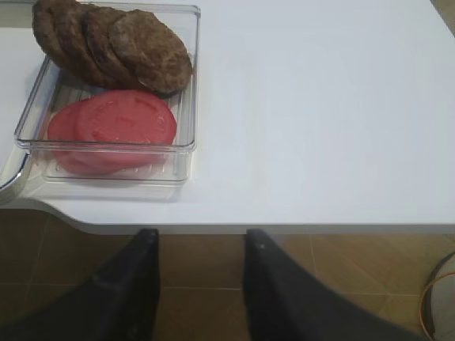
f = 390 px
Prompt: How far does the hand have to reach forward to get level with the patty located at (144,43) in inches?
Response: roughly 10.8 inches

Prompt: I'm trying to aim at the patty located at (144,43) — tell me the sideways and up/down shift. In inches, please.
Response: 2.1 inches to the left, 2.0 inches up

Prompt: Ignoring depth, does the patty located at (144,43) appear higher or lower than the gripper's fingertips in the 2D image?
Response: higher

